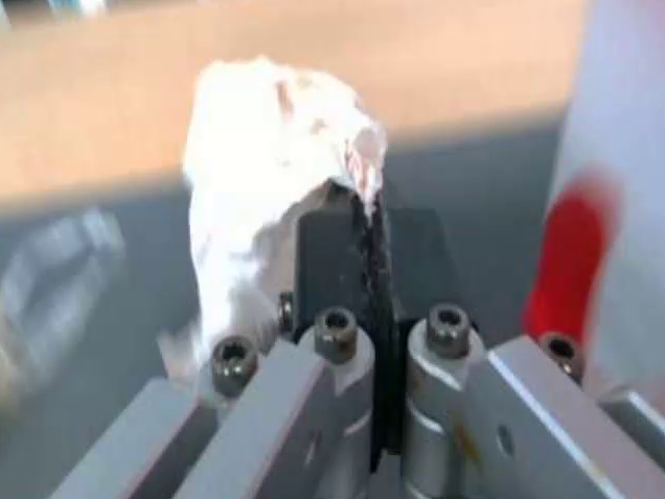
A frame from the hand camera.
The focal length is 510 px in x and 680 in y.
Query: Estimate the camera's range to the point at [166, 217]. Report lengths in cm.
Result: 27.0
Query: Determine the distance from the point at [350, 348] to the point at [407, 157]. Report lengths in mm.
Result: 209
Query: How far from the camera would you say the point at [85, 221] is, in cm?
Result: 27.0
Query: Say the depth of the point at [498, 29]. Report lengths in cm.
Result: 38.2
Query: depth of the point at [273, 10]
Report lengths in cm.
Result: 41.3
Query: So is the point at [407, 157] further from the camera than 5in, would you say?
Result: yes
